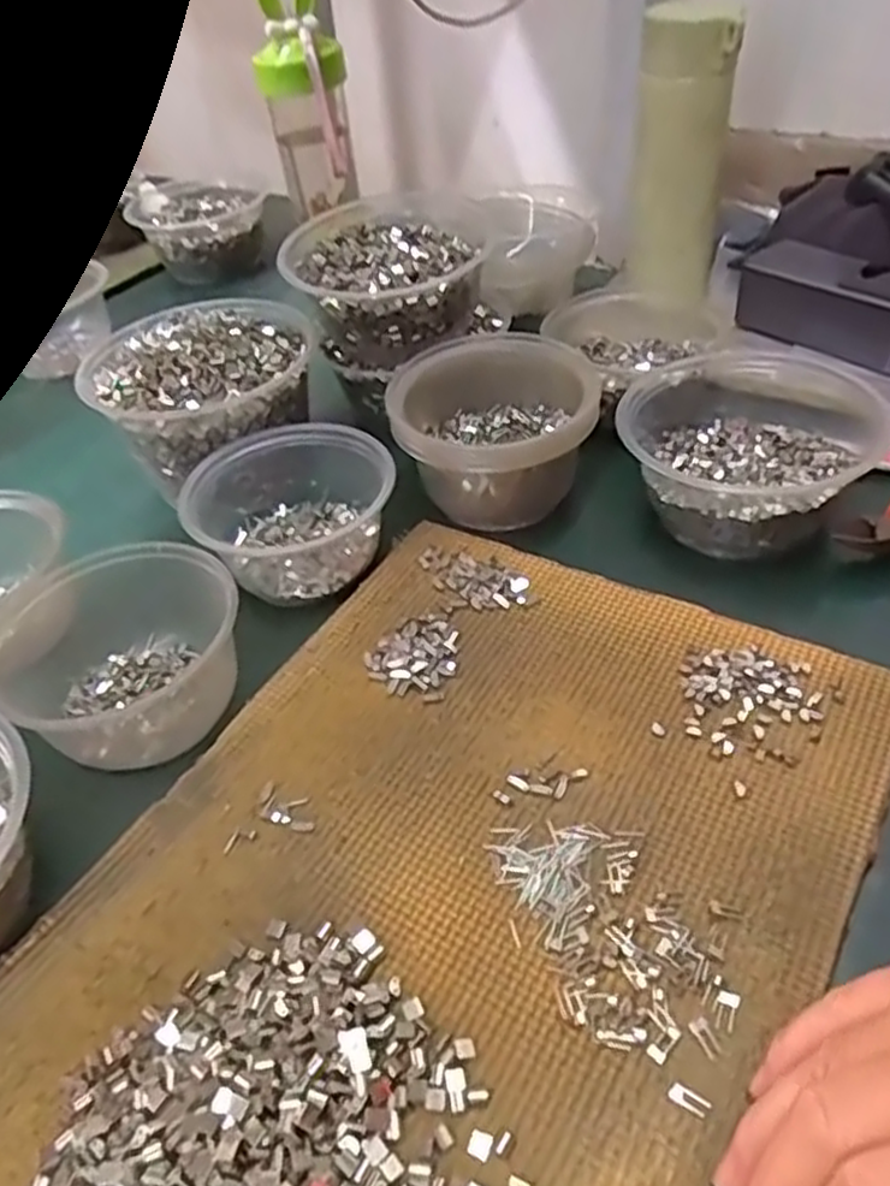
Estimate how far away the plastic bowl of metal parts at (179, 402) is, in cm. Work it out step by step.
Edges: (121, 433), (304, 316)
Physical size ≈ 13.9 cm
Apparent size = sqrt((304 - 121)^2 + (433 - 316)^2) = 217 px
Focal length ≈ 840 px
Distance = focal length * physical size / apparent size = 840 * 13.9 / 217 = 53.8 cm
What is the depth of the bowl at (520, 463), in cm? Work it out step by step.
Edges: (385, 415), (599, 415)
Physical size ≈ 12.4 cm
Apparent size = 599 - 385 = 214 px
Distance = focal length * physical size / apparent size = 840 * 12.4 / 214 = 48.7 cm
